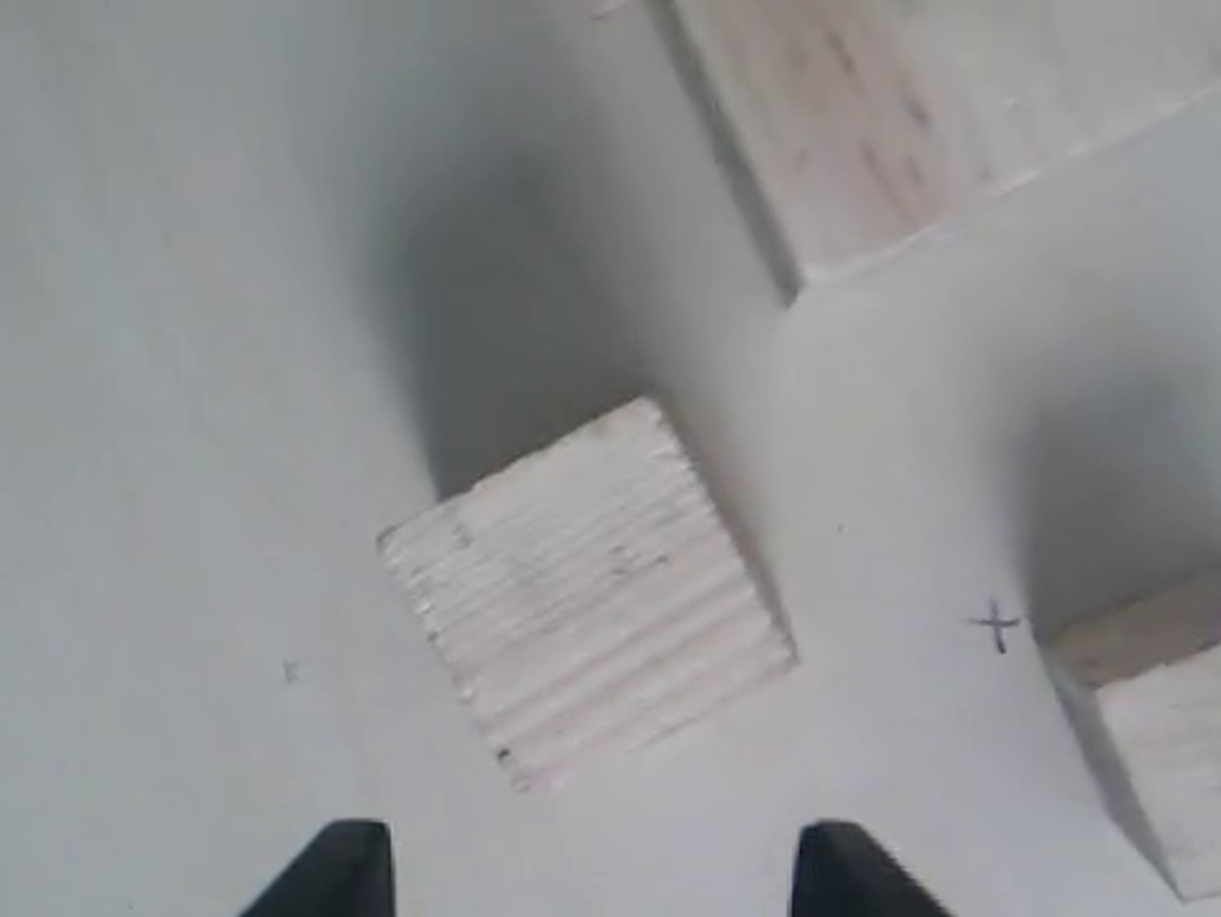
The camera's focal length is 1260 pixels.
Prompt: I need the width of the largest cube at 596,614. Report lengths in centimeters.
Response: 4.8

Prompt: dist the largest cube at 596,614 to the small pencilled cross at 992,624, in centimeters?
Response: 8.5

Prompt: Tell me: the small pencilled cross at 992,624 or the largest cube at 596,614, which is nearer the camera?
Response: largest cube

